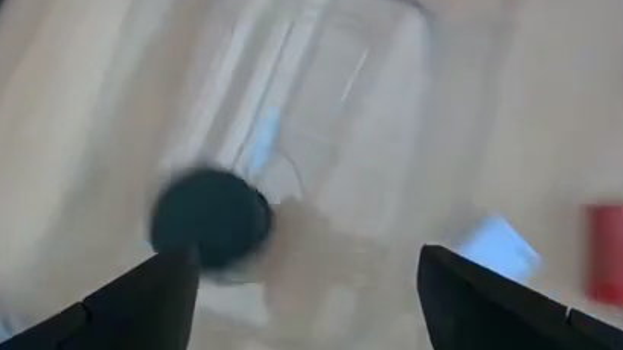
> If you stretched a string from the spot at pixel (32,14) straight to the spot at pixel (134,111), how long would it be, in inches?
The straight-line distance between the spot at pixel (32,14) and the spot at pixel (134,111) is 3.7 in.
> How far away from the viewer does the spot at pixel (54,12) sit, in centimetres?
In this image, the depth of the spot at pixel (54,12) is roughly 29.9 cm.
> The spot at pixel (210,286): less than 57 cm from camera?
Yes.
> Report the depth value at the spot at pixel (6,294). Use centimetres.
Seen from the camera, the spot at pixel (6,294) lies at a depth of 28.3 cm.
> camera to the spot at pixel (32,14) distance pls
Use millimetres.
Relative to the camera, the spot at pixel (32,14) sits at a depth of 298 mm.
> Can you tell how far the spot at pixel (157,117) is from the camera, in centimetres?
The distance from the camera to the spot at pixel (157,117) is 29.7 cm.
